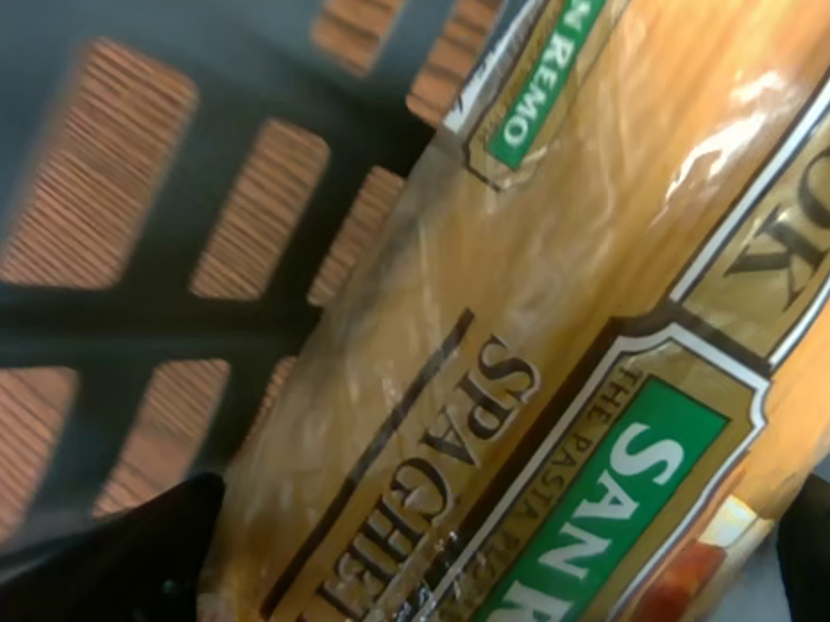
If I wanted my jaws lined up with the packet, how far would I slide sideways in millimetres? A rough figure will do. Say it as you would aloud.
Right three millimetres
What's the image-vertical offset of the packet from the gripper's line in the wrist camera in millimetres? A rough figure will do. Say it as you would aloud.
Up twenty-four millimetres
